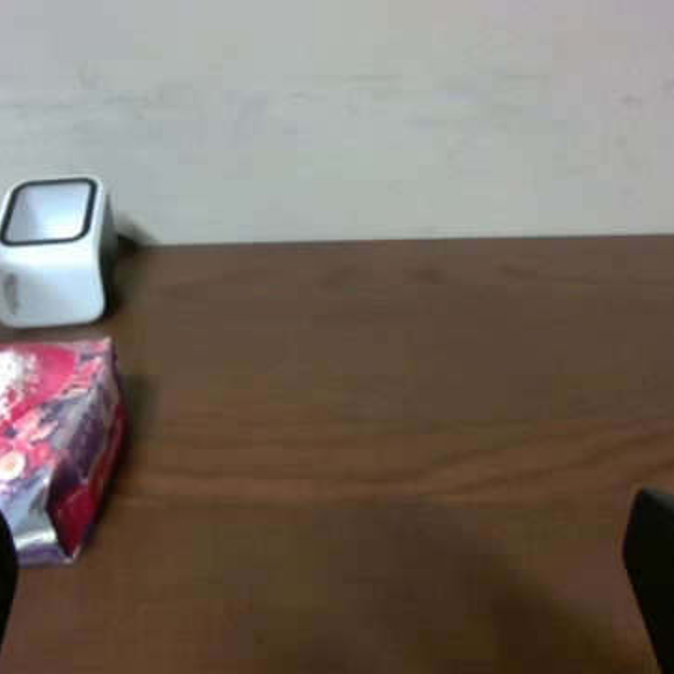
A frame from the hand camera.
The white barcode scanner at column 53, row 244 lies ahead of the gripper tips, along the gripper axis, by 38 cm.
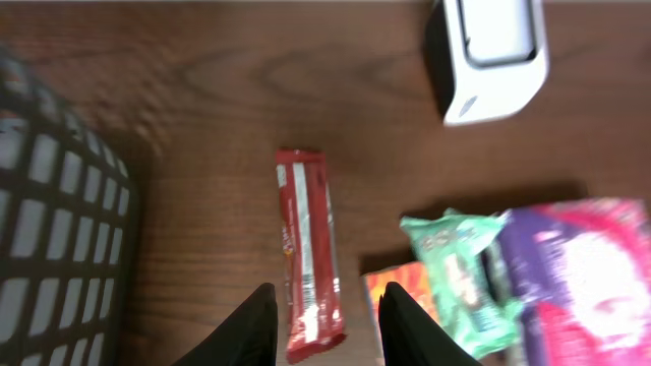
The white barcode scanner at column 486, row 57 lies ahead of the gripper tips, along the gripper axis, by 24 cm.
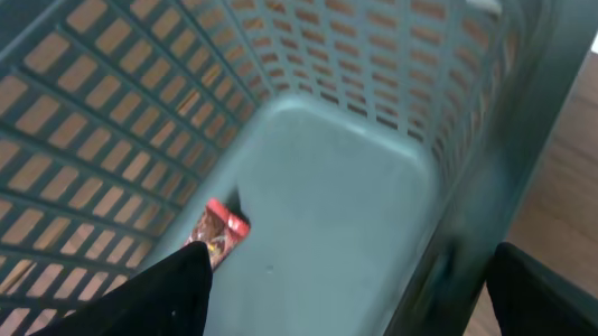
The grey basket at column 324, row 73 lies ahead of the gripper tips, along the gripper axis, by 25 cm.
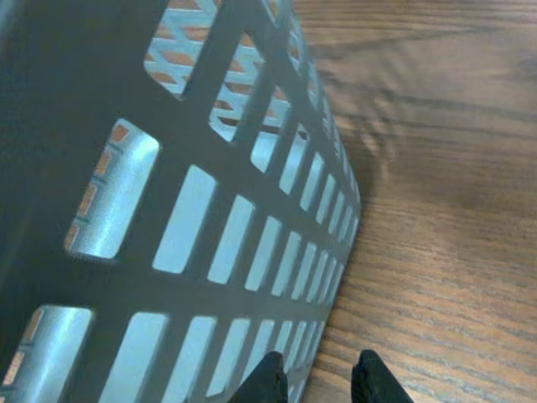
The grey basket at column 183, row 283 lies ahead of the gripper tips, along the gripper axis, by 3 cm.
